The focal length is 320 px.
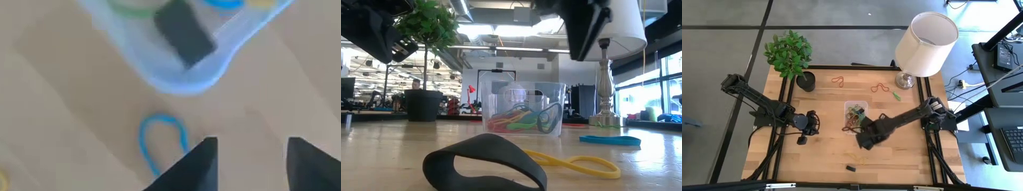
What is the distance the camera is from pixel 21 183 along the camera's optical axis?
0.754 ft

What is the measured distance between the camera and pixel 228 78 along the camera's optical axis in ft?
0.735

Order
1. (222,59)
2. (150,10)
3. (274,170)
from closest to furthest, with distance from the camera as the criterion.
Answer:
(222,59)
(150,10)
(274,170)

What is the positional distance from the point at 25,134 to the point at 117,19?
0.096 metres

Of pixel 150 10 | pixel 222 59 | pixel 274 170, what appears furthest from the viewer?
pixel 274 170

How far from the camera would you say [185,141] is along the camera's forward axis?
0.754ft

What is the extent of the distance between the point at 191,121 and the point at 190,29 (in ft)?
0.252

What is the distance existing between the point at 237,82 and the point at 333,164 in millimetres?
153

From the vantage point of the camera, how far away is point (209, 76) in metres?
0.152

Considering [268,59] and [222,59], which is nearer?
[222,59]

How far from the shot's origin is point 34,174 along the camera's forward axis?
22.9cm

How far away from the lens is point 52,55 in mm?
217

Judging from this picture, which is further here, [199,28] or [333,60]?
[333,60]

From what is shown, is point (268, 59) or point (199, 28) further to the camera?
point (268, 59)

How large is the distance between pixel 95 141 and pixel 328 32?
181 millimetres

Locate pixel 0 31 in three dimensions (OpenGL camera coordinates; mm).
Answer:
(-102, 39, -214)

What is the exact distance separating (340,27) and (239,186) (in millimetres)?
139

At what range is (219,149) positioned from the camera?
23.2 cm

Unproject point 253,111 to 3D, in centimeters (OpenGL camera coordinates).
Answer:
(6.0, -1.2, -22.8)

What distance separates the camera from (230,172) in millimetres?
235

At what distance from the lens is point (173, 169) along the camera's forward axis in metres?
0.073

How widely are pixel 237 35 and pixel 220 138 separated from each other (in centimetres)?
7.4

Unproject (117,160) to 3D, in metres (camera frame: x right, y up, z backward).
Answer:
(-0.036, -0.045, -0.230)
